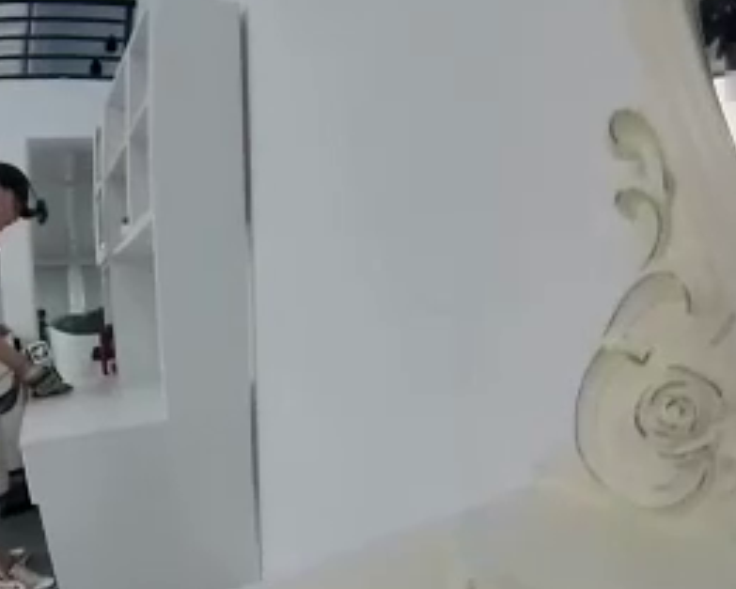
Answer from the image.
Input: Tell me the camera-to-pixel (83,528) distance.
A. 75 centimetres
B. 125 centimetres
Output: A
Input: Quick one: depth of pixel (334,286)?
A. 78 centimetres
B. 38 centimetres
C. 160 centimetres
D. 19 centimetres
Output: A
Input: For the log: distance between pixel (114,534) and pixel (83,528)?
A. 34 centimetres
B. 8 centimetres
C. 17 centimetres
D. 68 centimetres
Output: B
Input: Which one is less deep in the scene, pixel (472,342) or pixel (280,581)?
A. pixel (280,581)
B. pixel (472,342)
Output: A
